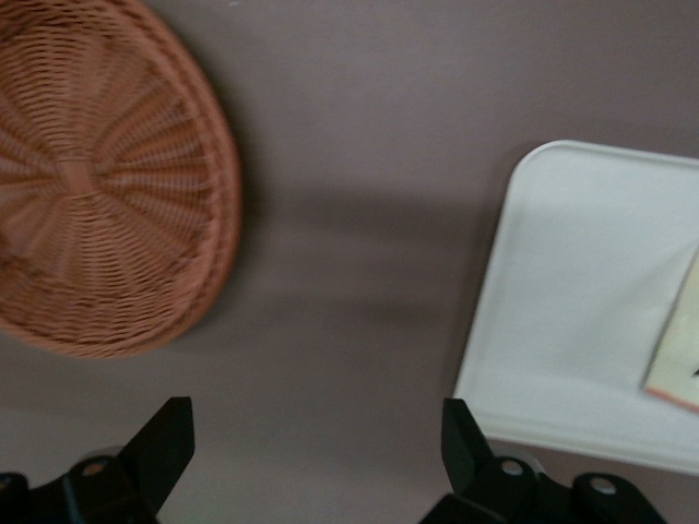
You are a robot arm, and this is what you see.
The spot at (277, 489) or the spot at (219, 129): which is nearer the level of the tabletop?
the spot at (277, 489)
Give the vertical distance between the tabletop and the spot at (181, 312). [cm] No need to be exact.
6cm
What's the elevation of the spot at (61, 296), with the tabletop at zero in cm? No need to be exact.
2cm
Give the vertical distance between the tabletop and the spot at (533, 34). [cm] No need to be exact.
0cm
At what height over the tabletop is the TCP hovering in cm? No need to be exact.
21cm
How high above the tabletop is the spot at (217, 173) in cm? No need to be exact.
5cm
